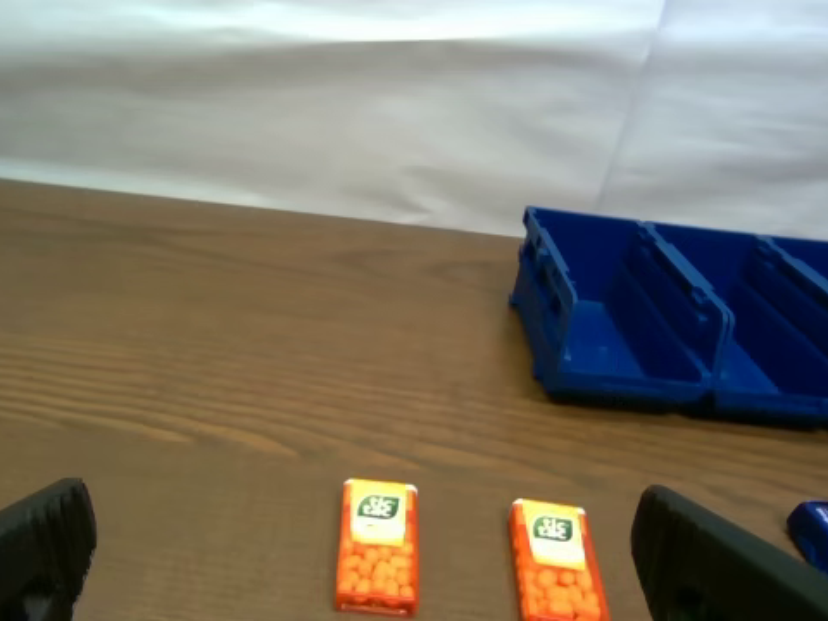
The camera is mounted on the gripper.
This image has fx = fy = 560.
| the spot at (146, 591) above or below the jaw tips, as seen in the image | below |
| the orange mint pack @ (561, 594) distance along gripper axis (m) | 0.101 |
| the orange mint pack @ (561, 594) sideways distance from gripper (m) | right by 0.087 |
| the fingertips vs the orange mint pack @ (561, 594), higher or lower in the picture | higher |
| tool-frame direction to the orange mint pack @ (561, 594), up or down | down |
